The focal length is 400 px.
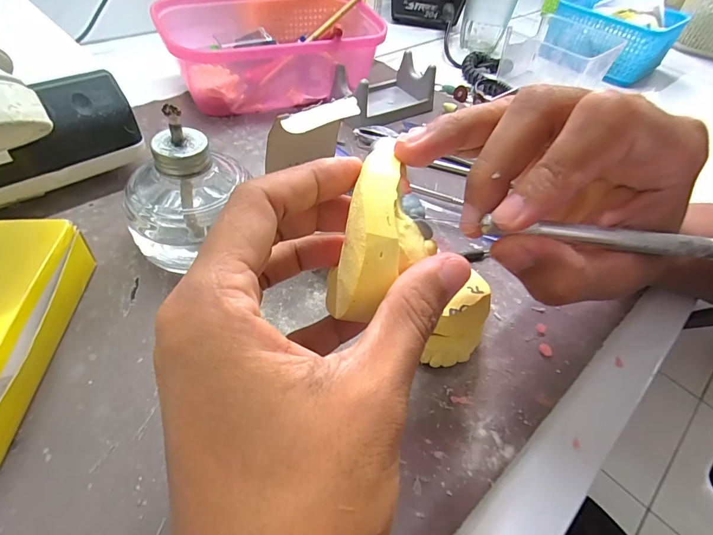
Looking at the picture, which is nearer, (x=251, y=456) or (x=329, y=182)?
(x=251, y=456)

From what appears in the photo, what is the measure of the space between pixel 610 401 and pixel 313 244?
0.180m

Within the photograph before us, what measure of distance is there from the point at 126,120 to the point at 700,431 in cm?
146.9

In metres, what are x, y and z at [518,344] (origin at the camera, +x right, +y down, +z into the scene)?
(0.091, 0.044, 0.228)

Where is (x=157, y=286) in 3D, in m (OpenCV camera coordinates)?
(-0.115, 0.011, 0.227)

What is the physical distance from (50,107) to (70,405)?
0.175 meters

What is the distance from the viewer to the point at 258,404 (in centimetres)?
9.7

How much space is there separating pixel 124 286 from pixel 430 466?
0.189 meters

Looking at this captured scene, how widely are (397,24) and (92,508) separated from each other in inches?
25.12

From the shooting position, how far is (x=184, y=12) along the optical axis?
1.184 ft

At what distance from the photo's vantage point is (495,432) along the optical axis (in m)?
0.194

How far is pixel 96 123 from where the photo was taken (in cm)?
24.6

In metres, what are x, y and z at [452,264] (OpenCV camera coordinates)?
(0.031, -0.001, 0.130)

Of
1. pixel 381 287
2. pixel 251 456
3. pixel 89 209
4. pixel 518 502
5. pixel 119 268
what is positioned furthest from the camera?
pixel 89 209

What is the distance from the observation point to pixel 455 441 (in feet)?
0.619

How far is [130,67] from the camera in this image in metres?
0.413

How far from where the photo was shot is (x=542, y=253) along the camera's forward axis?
14.1cm

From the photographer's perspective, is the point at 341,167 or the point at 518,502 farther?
the point at 518,502

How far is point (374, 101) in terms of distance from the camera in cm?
39.6

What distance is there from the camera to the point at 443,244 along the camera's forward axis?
27.6cm

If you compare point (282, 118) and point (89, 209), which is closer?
point (282, 118)

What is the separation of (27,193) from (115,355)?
12.8cm

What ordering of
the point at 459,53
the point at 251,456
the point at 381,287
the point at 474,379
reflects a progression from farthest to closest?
the point at 459,53 > the point at 474,379 > the point at 381,287 > the point at 251,456
